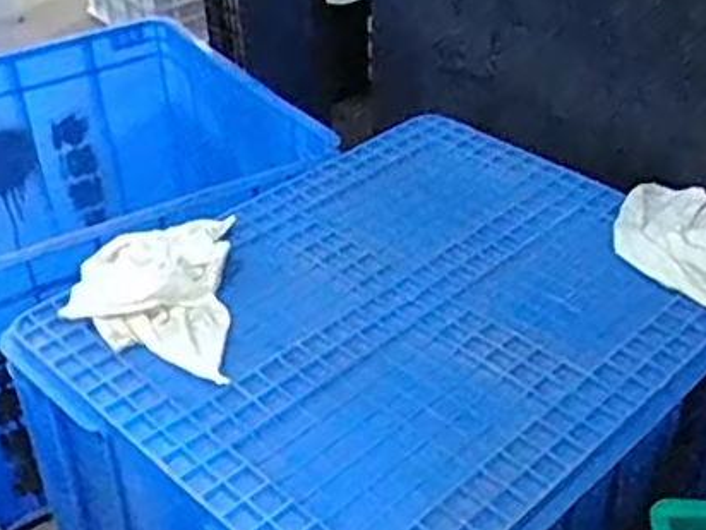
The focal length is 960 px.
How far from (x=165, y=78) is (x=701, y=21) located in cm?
78.7

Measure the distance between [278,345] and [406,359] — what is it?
4.24 inches

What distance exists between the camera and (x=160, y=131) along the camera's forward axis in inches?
54.88

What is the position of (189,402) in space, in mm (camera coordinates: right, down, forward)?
(-125, 105, 738)

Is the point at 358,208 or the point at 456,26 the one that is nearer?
the point at 358,208

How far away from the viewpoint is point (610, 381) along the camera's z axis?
0.73 m

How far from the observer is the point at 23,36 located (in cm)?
217.4

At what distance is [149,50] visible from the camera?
4.355 feet

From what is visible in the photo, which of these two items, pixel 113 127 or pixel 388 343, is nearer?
pixel 388 343

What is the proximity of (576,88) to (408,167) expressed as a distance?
0.638 feet

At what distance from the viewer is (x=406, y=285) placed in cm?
84.7

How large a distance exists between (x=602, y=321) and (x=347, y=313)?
0.700 ft

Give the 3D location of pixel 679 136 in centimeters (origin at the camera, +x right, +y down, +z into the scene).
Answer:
(32.8, -12.9, 95.6)

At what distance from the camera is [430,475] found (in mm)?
667

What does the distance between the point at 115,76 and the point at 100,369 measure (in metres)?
0.68

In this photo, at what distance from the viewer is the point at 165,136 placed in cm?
139.9

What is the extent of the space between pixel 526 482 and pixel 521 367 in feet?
0.38

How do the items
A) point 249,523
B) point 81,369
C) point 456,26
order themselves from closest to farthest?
point 249,523, point 81,369, point 456,26

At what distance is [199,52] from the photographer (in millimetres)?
1271

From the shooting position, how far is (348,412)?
72.8 centimetres

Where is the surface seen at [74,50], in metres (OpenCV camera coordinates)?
(-0.374, -0.288, 1.303)

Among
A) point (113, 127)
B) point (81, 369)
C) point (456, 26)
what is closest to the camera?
point (81, 369)

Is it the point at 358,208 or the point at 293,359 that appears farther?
the point at 358,208
